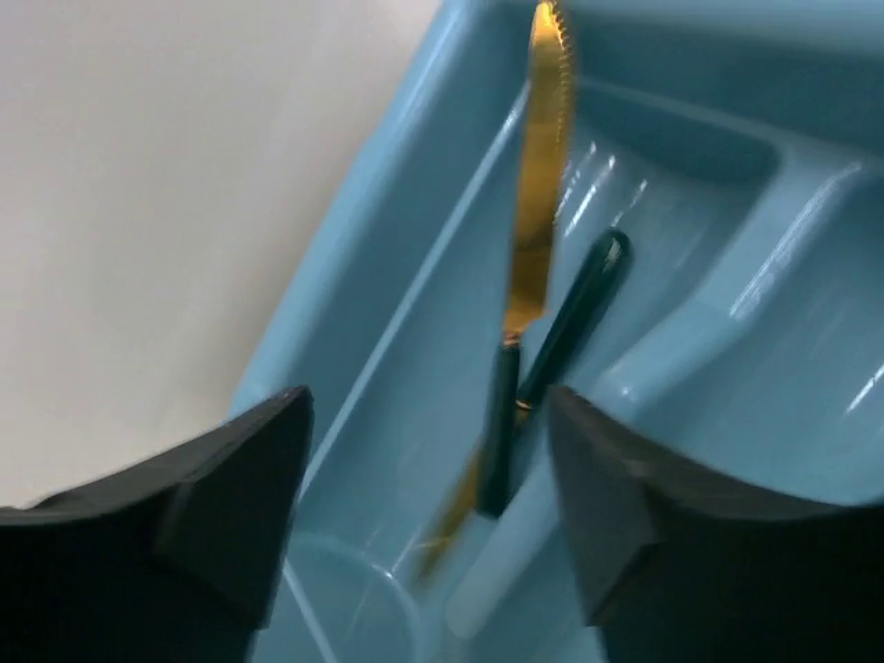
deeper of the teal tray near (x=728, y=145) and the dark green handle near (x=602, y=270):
the dark green handle
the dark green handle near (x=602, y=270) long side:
8 centimetres
